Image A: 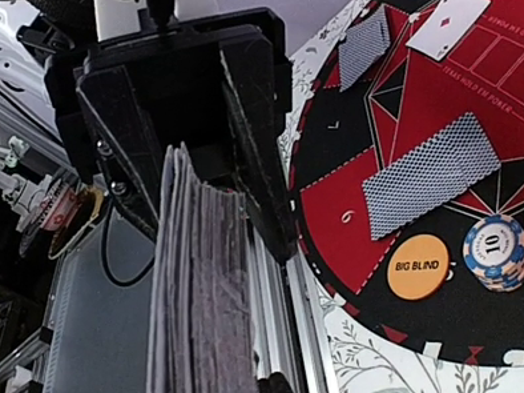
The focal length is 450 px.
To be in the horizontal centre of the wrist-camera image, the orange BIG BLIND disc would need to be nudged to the left.
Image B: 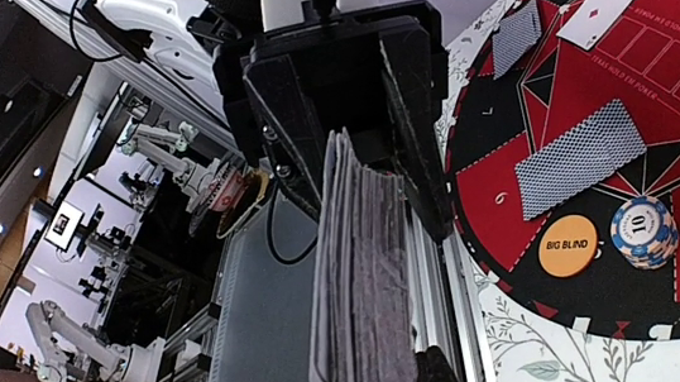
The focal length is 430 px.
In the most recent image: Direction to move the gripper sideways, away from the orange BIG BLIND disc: left.
